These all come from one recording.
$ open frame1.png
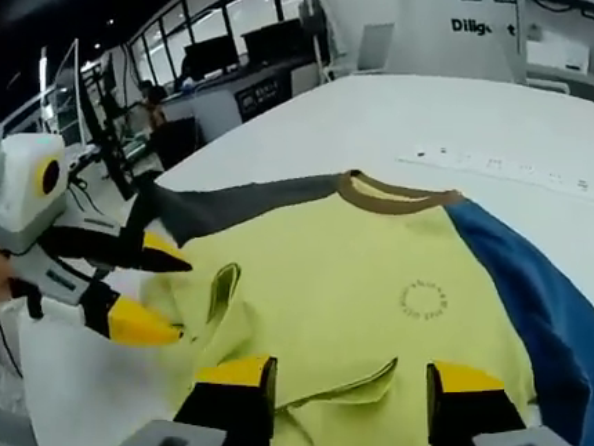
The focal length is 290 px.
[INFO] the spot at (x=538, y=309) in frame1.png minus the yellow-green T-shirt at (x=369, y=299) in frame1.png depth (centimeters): -6.6
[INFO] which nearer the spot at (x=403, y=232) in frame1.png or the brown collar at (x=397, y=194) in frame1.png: spot at (x=403, y=232) in frame1.png
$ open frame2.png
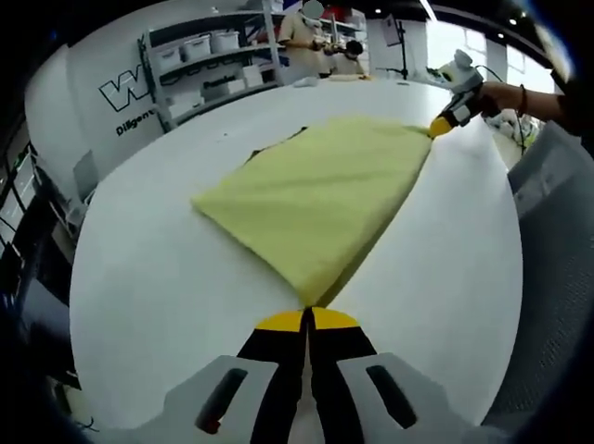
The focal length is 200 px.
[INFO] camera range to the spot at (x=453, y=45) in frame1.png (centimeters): 180.6
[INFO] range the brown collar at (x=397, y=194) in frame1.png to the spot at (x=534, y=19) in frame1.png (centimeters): 239.6
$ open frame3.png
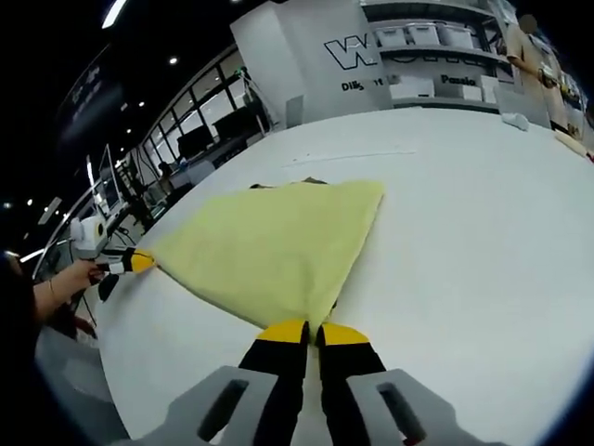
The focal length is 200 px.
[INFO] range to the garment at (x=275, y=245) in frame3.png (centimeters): 18.8
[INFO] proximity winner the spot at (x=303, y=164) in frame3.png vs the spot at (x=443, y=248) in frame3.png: spot at (x=443, y=248) in frame3.png
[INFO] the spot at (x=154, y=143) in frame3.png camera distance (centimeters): 410.8
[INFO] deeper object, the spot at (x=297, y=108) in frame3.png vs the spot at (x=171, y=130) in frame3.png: spot at (x=171, y=130) in frame3.png
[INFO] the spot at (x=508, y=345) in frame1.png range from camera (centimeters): 13.5
